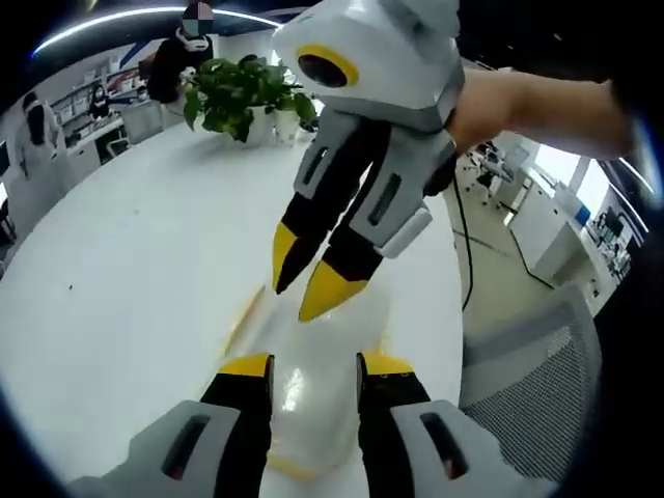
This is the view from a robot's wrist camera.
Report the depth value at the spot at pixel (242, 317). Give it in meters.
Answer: Approx. 0.225 m.
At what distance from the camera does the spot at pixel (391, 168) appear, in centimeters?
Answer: Approx. 9.6 cm.
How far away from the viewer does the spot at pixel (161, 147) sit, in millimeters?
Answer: Approx. 571 mm.
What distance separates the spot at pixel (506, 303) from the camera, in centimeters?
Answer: Approx. 133.9 cm.
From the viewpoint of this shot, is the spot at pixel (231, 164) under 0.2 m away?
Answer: Nope.
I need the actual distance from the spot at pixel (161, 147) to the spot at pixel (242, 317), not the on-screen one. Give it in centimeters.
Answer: Approx. 75.9 cm.
